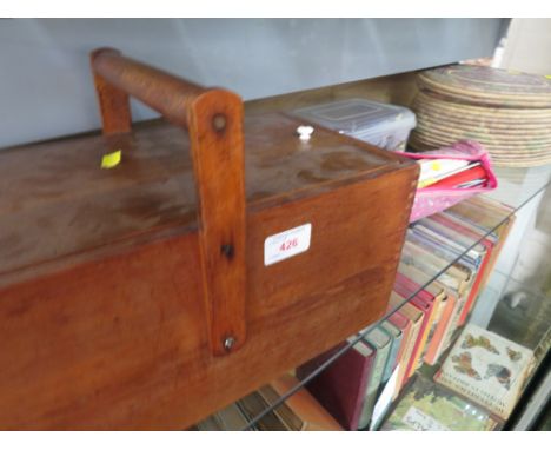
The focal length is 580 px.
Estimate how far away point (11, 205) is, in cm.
40.2
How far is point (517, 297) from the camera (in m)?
0.988
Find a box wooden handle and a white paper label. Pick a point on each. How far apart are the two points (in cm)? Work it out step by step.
Box wooden handle: pixel (208, 173), depth ≈ 36.6 cm
White paper label: pixel (286, 244), depth ≈ 42.6 cm
Difference across the image ≈ 6.8 cm
Depth difference = 42.6 − 36.6 = 6.0 cm
Straight-line distance = √(difference across the image² + depth difference²) = √(6.8² + 6.0²) = 9.1 cm
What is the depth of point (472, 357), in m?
0.858
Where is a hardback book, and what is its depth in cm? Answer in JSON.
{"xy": [436, 410], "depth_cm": 77.0}
